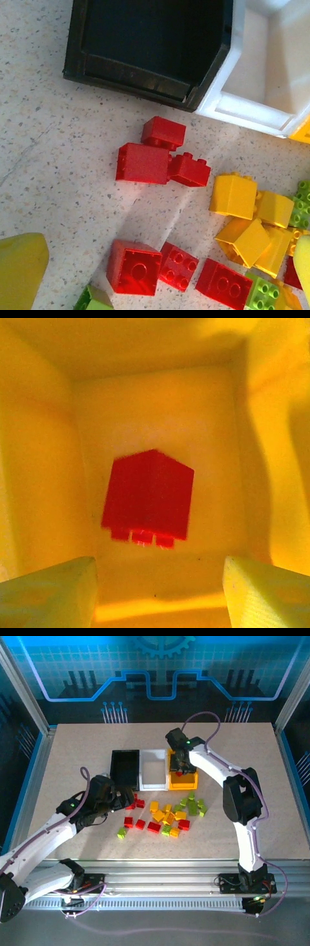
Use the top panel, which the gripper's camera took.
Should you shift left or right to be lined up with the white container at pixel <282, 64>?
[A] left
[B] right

B

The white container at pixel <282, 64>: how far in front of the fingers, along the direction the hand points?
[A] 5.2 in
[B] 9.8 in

B

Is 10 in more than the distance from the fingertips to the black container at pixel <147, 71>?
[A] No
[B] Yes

B

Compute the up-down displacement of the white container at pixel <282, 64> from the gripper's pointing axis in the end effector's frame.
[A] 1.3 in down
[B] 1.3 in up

B

